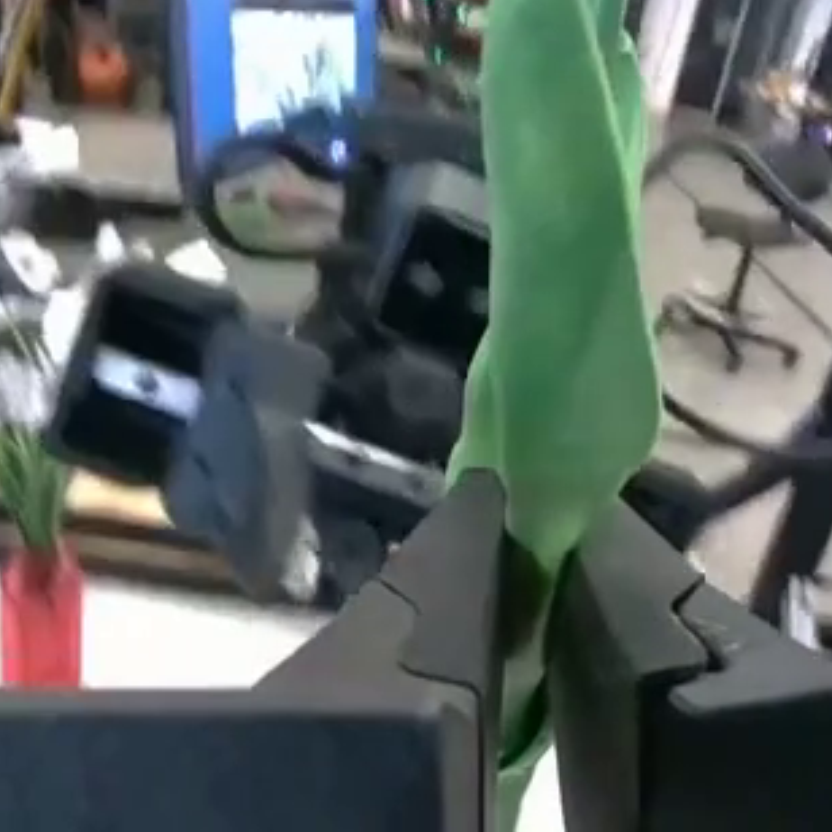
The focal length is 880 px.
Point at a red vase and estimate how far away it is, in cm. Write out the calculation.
Position in the image: (41, 574)
Edge pixels: (1, 617), (79, 617)
Apparent span = 79 - 1 = 78 px
Physical span ~ 4.8 cm
Depth = focal length * physical span / apparent span = 880 * 4.8 / 78 = 54.2 cm
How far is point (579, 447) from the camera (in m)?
0.088
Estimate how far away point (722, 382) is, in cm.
354.6
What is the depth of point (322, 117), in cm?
126.1
